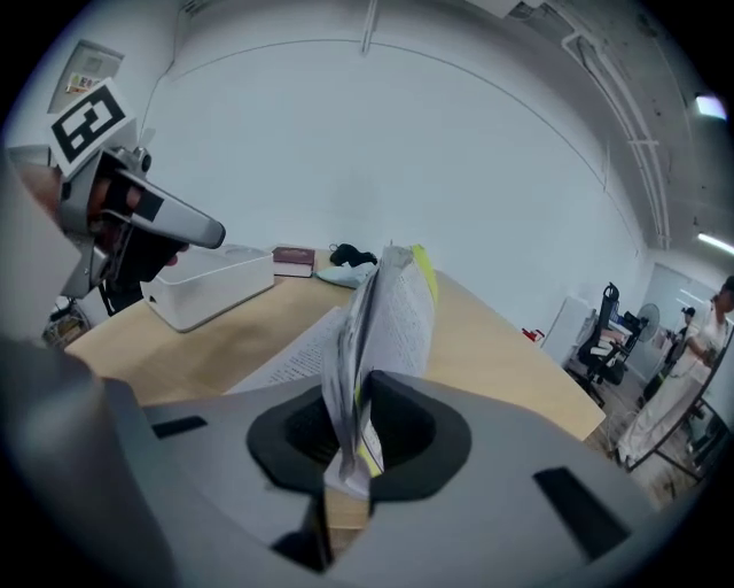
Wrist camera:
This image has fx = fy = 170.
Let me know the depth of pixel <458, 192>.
88.0 centimeters
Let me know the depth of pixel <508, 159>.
78.4 centimeters
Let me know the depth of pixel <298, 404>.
6.5 centimeters
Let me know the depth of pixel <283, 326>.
28.2 centimeters
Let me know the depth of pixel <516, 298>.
116.2 centimeters
